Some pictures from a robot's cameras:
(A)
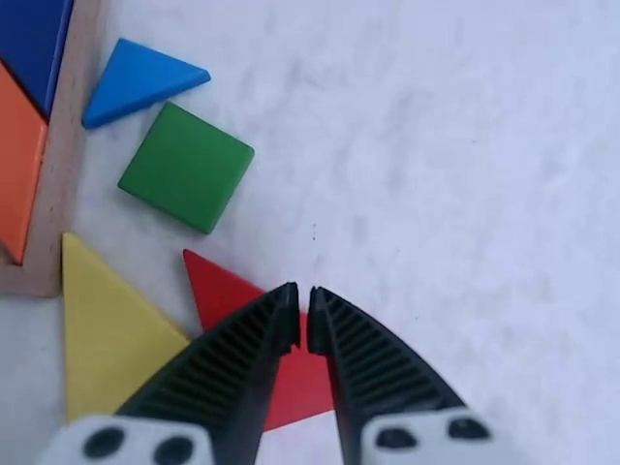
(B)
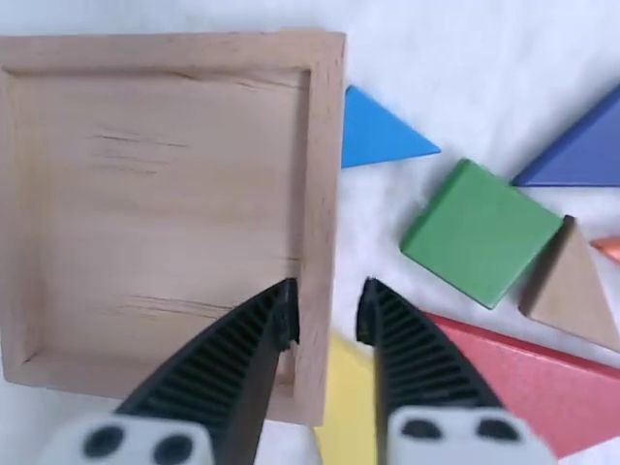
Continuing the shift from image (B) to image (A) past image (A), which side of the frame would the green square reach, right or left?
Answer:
left
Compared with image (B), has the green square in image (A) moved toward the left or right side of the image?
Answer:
left
